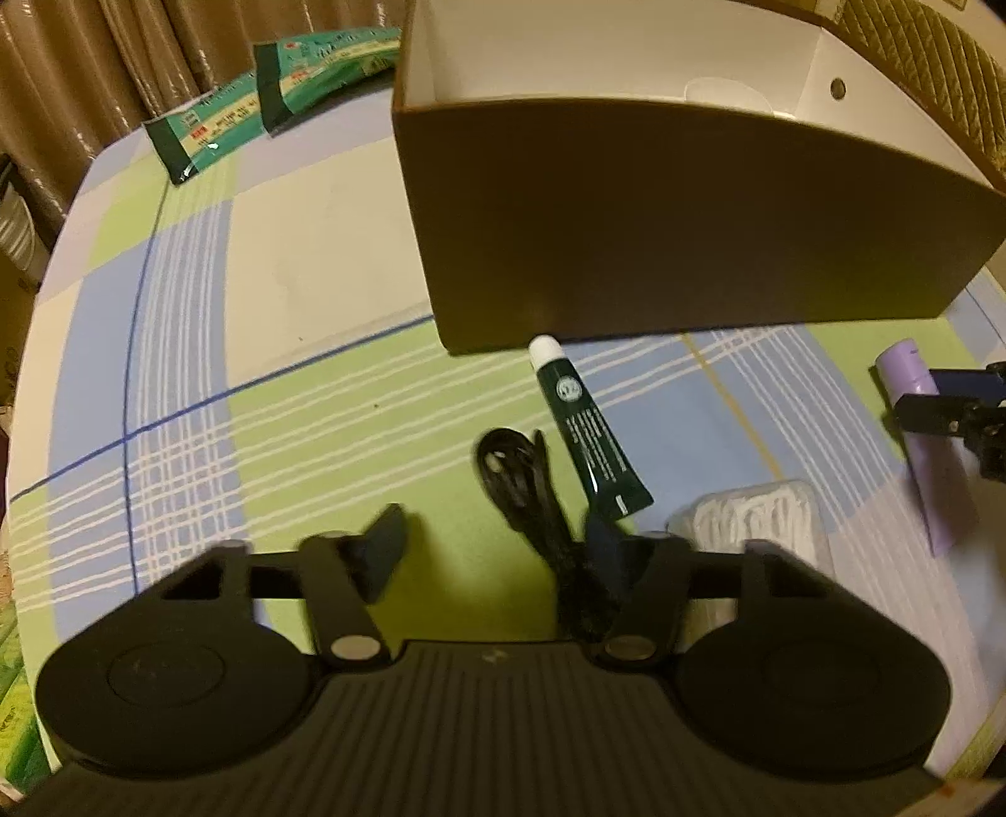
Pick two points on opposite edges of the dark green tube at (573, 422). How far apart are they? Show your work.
True size ~ 8.2 cm
Opposite edges: (528, 348), (629, 516)
Size in pixels = sqrt((629 - 528)**2 + (516 - 348)**2) = 196 px
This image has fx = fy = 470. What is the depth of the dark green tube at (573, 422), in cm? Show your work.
Depth = focal length * true size / size in pixels = 470 * 8.2 / 196 = 19.7 cm
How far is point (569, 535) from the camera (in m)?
0.162
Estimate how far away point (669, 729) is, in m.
0.043
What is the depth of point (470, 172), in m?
0.123
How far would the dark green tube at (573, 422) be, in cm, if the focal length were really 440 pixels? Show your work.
Depth = focal length * true size / size in pixels = 440 * 8.2 / 196 = 18.4 cm
